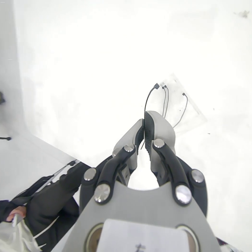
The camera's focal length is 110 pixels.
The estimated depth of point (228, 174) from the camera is 7.3 inches.
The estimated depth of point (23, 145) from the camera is 82.4 inches.
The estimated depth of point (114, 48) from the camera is 8.6 inches.
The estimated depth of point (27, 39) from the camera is 12.7 inches.
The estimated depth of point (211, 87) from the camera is 6.1 inches.
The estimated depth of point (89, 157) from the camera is 14.0 inches.
